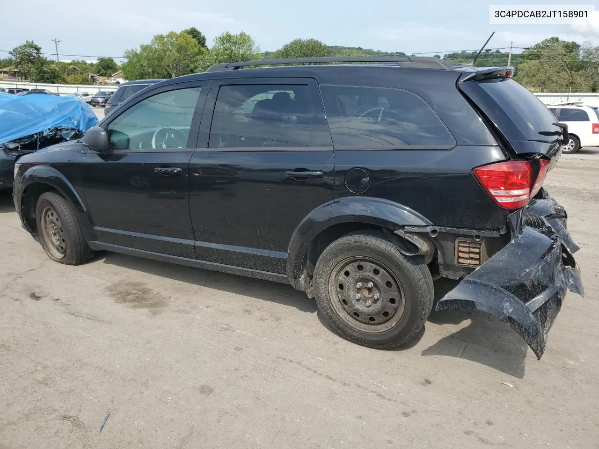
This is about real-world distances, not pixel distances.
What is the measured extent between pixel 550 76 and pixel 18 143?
5114 cm

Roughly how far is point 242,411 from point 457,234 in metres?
1.72

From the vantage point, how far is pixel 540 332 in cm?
283

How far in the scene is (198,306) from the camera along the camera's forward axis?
13.6 feet

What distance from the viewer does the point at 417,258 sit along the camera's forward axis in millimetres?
3219

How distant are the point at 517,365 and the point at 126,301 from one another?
316 centimetres

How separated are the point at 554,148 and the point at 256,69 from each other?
2.29m

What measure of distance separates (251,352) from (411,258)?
1.29 m

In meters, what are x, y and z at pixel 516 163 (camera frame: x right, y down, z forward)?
(1.33, -0.37, 2.95)

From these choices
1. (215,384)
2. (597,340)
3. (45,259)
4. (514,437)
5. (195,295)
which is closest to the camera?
(514,437)

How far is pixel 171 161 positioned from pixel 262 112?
902 millimetres

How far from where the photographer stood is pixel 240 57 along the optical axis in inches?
2470

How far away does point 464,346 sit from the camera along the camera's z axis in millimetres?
3494

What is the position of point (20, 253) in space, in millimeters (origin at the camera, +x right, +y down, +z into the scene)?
(-3199, 330, 5539)

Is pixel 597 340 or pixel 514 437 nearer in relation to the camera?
pixel 514 437

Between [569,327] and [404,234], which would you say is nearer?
[404,234]

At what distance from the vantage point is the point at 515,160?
2961 millimetres

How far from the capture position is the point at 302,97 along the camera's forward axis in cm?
361

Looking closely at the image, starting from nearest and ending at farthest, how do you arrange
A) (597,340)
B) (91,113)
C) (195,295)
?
(597,340) → (195,295) → (91,113)

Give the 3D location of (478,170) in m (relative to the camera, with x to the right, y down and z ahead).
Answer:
(1.09, -0.33, 2.96)

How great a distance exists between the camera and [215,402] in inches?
113

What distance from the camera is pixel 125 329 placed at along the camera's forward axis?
375 centimetres

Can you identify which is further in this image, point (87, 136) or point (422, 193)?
point (87, 136)
